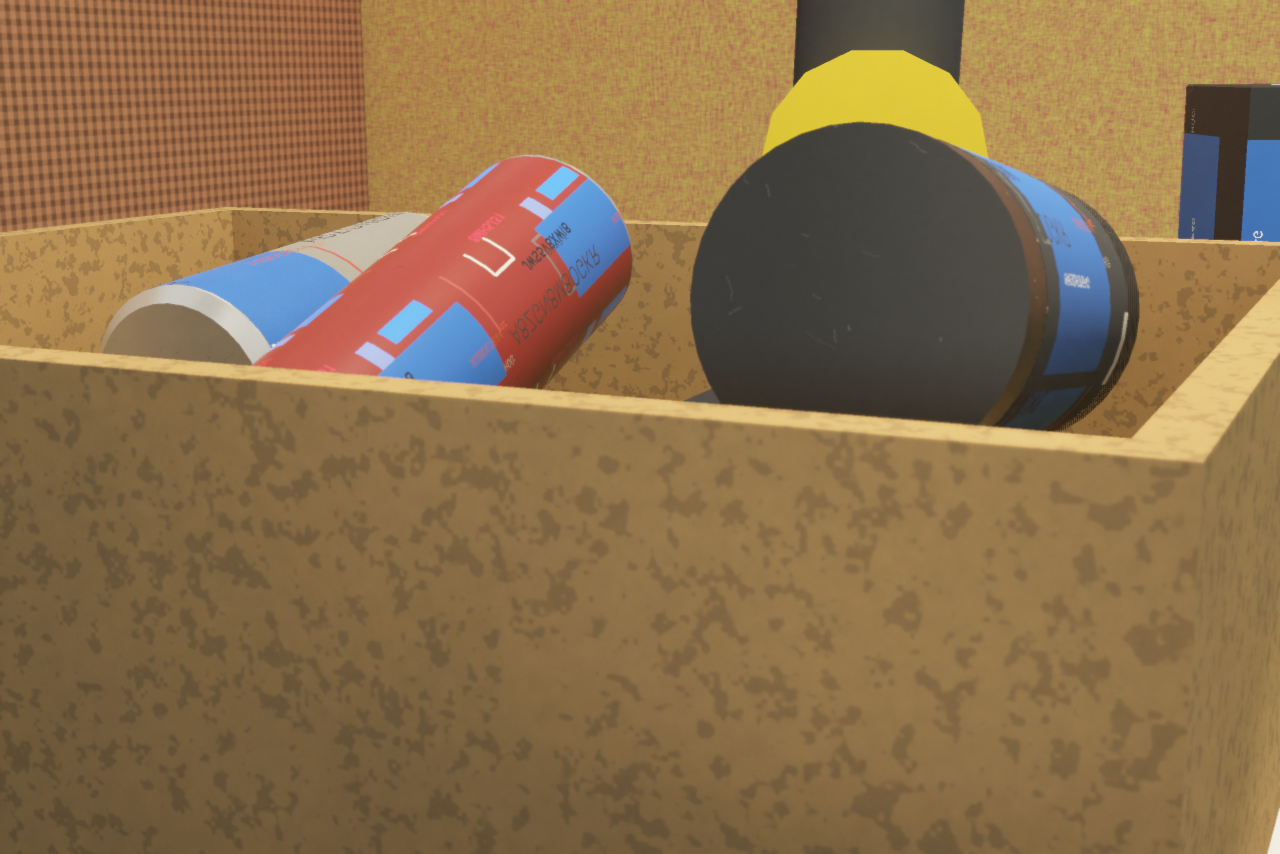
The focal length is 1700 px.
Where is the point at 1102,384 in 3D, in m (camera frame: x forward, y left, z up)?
(0.399, -0.108, 0.010)

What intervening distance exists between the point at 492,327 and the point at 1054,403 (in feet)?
0.436

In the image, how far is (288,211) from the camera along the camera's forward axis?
629 millimetres

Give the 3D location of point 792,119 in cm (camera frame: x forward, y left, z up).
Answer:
(72.6, -6.5, 13.1)

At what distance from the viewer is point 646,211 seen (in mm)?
3991

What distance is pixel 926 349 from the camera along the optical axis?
31.5 cm

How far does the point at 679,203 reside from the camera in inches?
155.63

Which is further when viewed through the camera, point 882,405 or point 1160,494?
point 882,405

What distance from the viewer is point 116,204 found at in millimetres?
3467

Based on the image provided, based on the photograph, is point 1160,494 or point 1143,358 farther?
point 1143,358

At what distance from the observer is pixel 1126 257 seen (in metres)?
0.411

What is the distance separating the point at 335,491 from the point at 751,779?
0.082m

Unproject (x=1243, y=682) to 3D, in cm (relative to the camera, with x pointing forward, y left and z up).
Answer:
(29.2, -10.3, -4.4)

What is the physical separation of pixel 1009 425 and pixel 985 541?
112 millimetres

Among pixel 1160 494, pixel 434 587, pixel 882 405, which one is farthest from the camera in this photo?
pixel 882 405

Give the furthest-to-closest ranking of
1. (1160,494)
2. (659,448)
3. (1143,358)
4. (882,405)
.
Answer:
(1143,358) → (882,405) → (659,448) → (1160,494)

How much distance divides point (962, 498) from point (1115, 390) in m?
0.293

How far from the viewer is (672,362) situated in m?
0.571

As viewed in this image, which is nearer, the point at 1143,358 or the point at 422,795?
the point at 422,795

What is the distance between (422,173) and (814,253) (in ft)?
13.073

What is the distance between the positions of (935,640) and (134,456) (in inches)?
5.68

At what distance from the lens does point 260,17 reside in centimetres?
384.6

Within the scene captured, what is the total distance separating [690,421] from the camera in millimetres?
249
